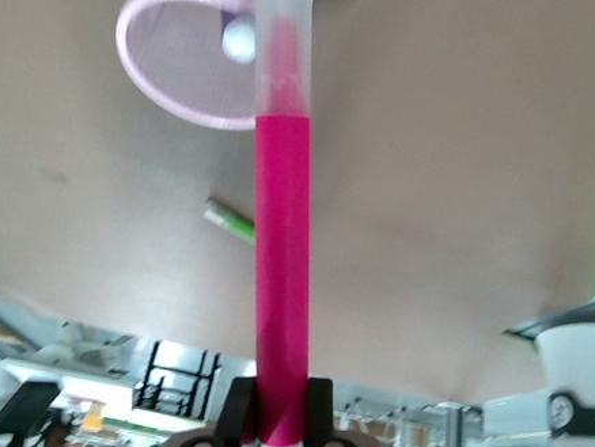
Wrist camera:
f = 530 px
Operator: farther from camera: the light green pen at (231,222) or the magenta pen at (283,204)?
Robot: the light green pen
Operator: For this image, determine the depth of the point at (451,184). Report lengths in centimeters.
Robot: 46.6 centimeters
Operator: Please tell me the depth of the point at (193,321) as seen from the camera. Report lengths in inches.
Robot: 39.8 inches
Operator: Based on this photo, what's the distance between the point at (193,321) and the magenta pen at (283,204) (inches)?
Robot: 36.1 inches
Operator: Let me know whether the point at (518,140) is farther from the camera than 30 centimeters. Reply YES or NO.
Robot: YES
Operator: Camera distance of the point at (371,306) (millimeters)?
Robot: 779 millimeters
